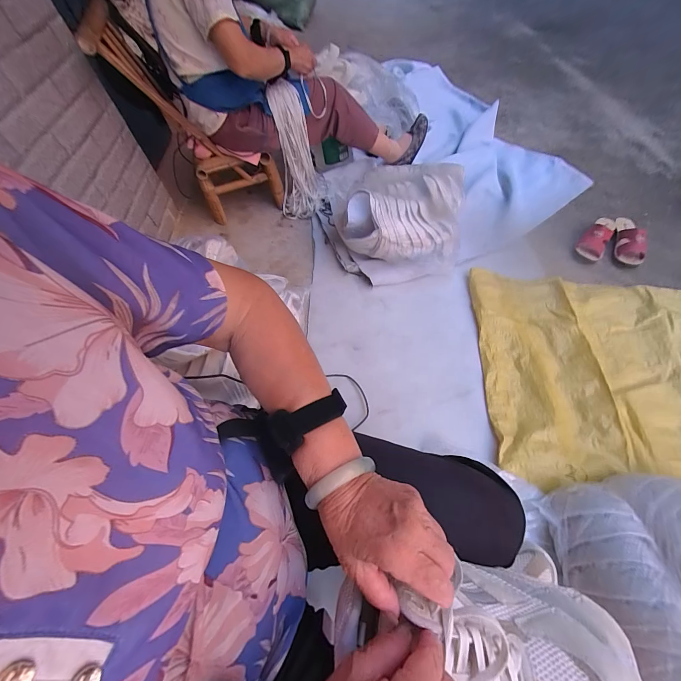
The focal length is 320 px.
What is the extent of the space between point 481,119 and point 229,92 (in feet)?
3.655

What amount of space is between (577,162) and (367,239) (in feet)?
3.586

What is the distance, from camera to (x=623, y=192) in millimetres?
1265

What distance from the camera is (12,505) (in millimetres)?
140

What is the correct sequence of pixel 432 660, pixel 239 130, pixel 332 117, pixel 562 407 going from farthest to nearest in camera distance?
1. pixel 332 117
2. pixel 239 130
3. pixel 562 407
4. pixel 432 660

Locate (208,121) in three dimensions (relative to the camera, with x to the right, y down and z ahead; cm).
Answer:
(-42.1, -69.8, 101.7)

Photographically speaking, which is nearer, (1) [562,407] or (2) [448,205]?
(1) [562,407]

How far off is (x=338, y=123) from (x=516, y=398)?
112.6 centimetres

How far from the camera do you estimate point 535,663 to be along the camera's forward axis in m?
0.253

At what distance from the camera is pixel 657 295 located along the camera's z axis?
1.002m

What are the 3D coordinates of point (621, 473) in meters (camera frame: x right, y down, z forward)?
(0.626, 0.297, 0.712)

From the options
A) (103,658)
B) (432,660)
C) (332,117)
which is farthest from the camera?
(332,117)

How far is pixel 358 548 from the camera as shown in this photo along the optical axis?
23.2 centimetres

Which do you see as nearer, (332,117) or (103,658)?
(103,658)

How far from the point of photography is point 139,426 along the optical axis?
0.183 metres

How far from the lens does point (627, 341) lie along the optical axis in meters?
0.922

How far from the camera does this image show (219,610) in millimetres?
243

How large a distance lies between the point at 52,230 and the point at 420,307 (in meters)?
0.903

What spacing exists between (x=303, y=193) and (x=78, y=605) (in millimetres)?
1272

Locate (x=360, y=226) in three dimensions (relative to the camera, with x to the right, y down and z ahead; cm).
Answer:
(6.1, -35.0, 98.0)

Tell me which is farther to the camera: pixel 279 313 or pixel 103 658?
pixel 279 313

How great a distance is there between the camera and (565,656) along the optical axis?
0.256 metres

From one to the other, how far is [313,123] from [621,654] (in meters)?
1.424
